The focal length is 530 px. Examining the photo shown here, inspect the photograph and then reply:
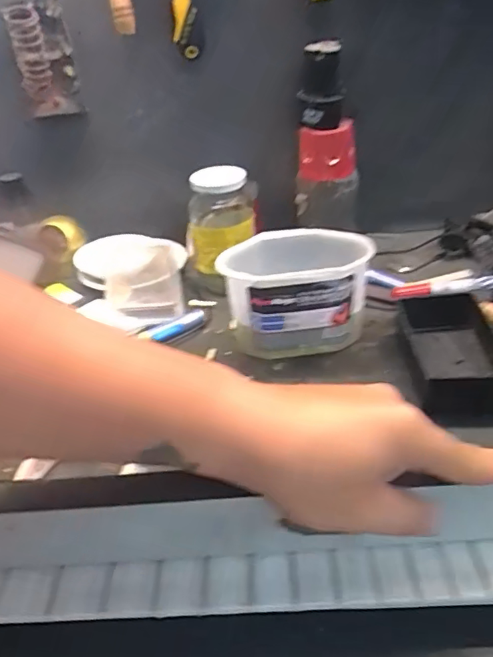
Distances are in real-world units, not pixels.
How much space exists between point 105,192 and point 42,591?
522 millimetres

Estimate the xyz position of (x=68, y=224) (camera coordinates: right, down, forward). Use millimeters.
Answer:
(-237, -138, 702)

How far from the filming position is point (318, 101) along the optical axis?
59.0 cm

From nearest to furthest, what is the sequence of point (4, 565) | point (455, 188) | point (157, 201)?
1. point (4, 565)
2. point (157, 201)
3. point (455, 188)

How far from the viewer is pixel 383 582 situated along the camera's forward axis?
1.017ft

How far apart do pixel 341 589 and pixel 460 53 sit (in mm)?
640

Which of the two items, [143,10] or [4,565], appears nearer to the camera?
[4,565]

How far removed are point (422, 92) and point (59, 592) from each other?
0.718 m

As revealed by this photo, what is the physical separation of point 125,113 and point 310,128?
0.764 feet

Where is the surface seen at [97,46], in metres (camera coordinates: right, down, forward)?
(-0.175, -0.333, 0.622)

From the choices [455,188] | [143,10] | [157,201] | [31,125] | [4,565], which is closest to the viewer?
[4,565]

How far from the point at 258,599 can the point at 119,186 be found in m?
0.558

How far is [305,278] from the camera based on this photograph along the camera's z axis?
1.556 feet

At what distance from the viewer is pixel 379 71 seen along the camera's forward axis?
69.7cm

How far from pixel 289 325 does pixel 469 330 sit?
0.182 meters

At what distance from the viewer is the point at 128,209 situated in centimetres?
71.6

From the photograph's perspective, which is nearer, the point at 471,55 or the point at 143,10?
the point at 143,10

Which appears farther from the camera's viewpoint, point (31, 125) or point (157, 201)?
point (157, 201)

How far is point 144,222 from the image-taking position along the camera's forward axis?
2.366 ft

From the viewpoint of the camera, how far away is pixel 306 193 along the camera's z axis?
0.656 m

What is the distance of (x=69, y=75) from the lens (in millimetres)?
621

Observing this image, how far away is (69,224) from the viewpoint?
0.702m

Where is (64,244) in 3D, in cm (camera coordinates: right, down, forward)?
(-23.4, -10.9, 68.0)
